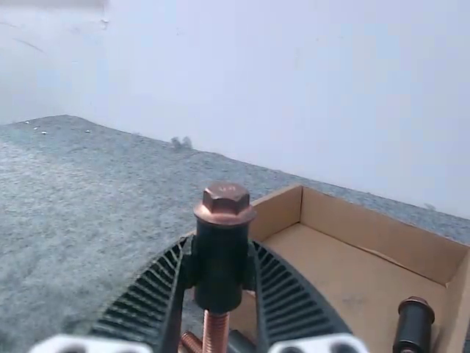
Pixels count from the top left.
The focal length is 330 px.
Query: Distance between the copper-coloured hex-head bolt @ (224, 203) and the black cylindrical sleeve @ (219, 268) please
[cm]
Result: 2.4
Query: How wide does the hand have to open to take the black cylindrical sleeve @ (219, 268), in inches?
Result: 0.6
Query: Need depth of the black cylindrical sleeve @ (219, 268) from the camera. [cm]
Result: 11.3
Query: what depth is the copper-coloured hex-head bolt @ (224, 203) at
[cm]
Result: 10.7
